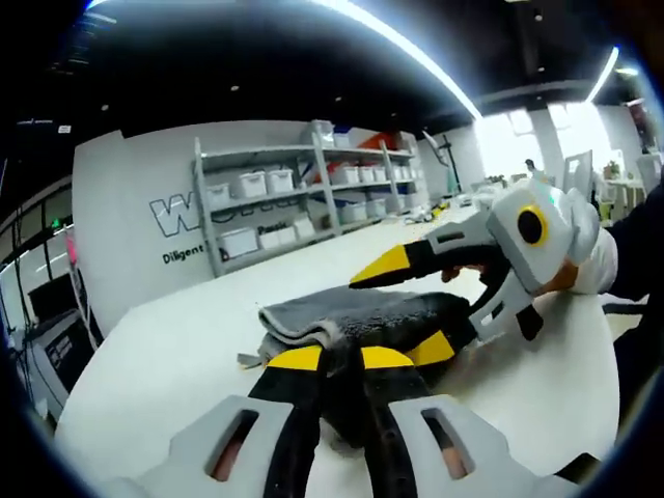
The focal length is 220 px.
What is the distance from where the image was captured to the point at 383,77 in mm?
2938

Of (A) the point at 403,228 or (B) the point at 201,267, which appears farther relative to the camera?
(B) the point at 201,267

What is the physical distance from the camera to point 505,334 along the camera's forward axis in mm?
169

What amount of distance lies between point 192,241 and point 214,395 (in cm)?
267.0

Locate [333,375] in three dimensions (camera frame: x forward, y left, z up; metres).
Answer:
(0.109, 0.002, -0.071)

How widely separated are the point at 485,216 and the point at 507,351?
0.13 metres

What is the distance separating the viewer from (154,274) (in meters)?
1.94

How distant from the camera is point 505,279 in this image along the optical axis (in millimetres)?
140

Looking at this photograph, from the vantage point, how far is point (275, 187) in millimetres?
2717

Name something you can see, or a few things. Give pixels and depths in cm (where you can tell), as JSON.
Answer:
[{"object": "white table", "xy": [166, 342], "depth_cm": 31.5}, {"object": "folded dark grey towel", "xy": [311, 309]}, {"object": "white cuff", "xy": [581, 275]}]

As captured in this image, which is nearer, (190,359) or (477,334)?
(477,334)

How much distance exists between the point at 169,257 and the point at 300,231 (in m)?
1.81

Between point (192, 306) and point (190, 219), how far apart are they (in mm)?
2256

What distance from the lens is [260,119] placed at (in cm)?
322.7

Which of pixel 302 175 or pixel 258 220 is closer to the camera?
pixel 258 220

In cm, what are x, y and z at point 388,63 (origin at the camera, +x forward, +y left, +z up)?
(254.8, -84.5, 299.8)

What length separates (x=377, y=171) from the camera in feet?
13.23

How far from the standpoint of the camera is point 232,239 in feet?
7.87
